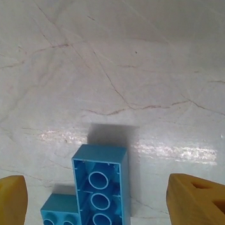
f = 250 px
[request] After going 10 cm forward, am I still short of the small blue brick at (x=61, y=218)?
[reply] No
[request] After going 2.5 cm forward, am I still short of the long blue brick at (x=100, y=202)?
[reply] Yes
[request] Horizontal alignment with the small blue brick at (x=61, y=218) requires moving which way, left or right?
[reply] Left
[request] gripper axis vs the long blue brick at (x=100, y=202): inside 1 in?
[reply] No
